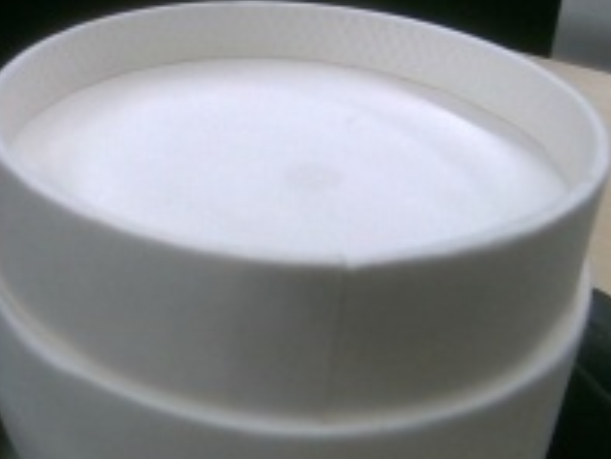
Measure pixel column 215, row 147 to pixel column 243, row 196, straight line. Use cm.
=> 1.0 centimeters
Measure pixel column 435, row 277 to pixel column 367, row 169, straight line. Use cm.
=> 2.5 centimeters
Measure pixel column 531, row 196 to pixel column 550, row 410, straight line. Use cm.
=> 2.1 centimeters
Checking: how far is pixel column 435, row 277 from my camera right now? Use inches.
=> 2.1 inches
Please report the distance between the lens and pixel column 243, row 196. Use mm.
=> 68 millimeters
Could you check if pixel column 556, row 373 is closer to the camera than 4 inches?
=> Yep
